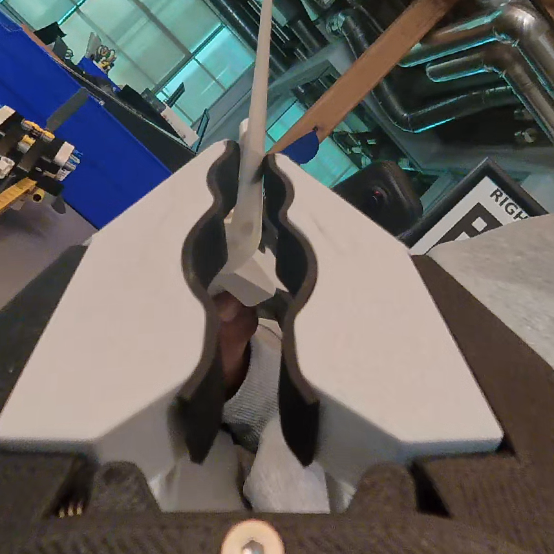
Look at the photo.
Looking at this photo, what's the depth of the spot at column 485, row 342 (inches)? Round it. 3
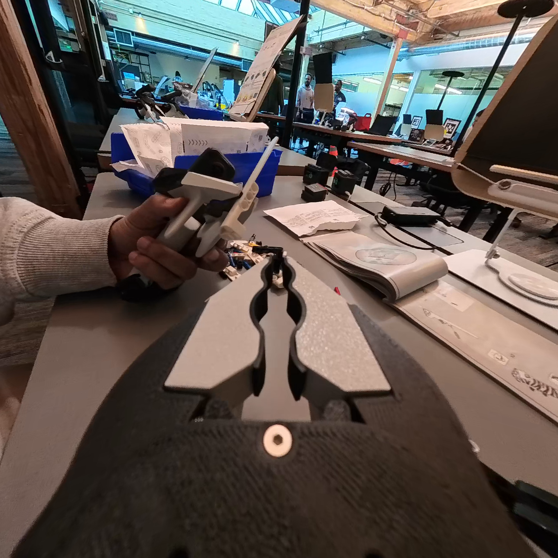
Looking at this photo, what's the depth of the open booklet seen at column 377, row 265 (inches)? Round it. 13
